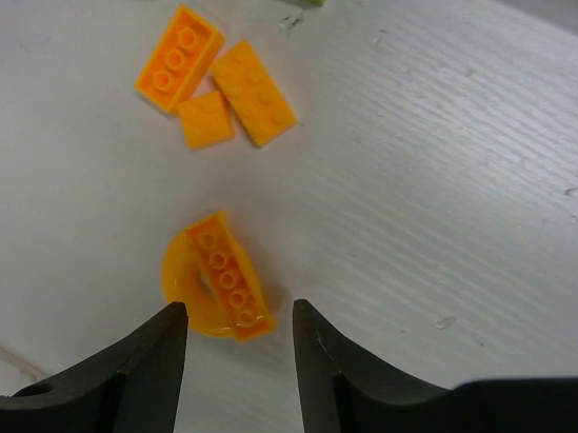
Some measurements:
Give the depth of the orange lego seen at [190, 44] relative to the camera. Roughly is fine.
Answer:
Approximately 14 centimeters
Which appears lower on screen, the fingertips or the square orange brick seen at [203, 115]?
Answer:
The fingertips
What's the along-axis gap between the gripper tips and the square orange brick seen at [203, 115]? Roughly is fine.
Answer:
Approximately 5 centimeters
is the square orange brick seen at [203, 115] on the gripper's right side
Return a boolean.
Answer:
False
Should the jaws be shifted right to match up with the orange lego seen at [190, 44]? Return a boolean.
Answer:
False
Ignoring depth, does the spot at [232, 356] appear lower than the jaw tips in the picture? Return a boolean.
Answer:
True
